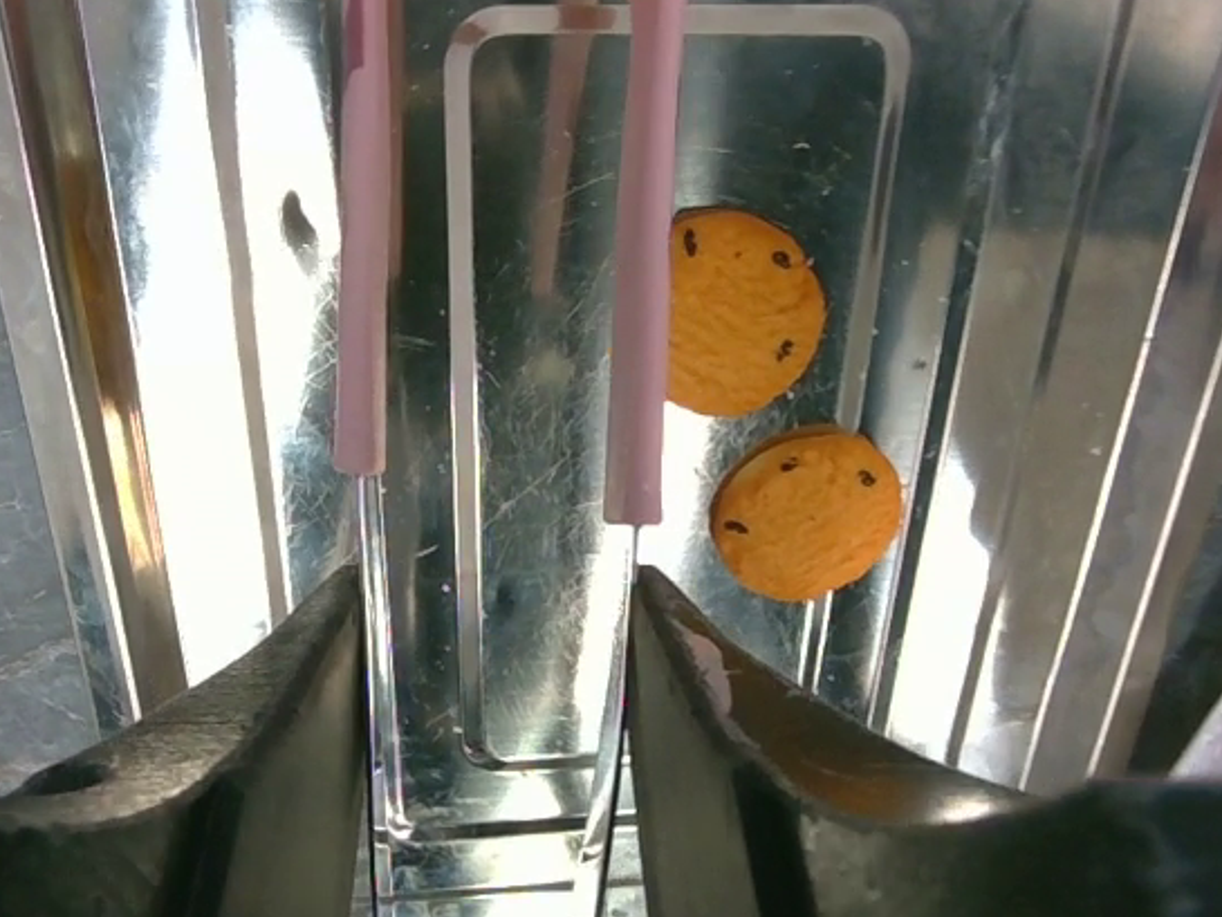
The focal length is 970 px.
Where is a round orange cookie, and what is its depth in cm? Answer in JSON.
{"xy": [808, 510], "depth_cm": 21.9}
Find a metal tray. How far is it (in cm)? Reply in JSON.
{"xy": [1021, 102], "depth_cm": 19.2}
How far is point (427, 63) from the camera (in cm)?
18.1
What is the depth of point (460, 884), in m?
0.266
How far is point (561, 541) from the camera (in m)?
0.224
